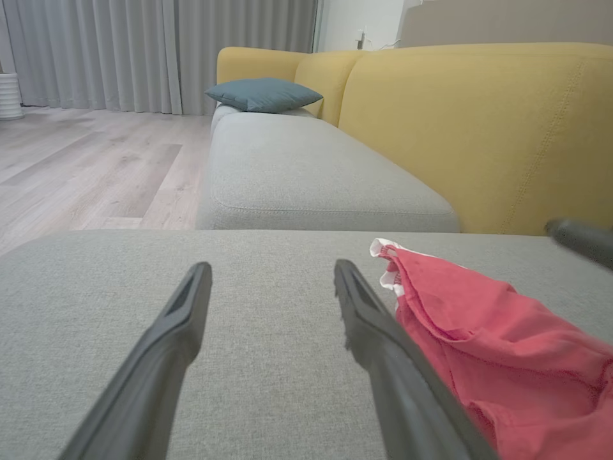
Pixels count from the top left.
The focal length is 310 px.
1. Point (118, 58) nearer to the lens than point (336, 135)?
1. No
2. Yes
1. No
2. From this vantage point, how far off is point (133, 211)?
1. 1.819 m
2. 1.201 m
2. 1.201 m
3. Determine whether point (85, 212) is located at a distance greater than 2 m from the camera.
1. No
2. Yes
1. No
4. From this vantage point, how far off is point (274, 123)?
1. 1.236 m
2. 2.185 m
1. 1.236 m
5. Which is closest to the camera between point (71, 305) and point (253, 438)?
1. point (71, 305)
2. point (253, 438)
2. point (253, 438)
